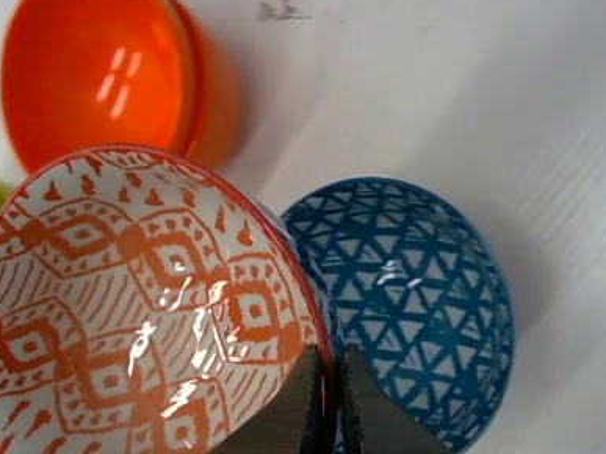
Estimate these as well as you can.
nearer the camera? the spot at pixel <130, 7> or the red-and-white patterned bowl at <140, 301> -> red-and-white patterned bowl at <140, 301>
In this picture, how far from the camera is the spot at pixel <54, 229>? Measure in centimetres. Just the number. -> 17.9
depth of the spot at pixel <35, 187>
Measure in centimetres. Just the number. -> 17.1
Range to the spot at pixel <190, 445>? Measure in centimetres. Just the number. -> 17.5
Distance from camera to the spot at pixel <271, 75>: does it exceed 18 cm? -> Yes
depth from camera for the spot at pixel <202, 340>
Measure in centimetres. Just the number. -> 18.2
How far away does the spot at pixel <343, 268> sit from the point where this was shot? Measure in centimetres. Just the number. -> 25.0
